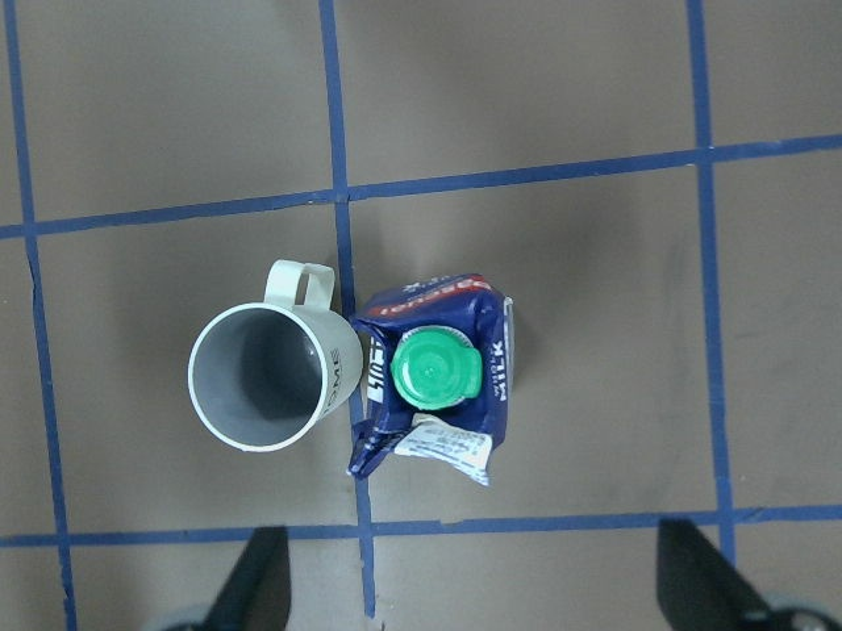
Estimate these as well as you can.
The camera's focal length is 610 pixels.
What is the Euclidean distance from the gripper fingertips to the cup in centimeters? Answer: approximately 29.7 cm
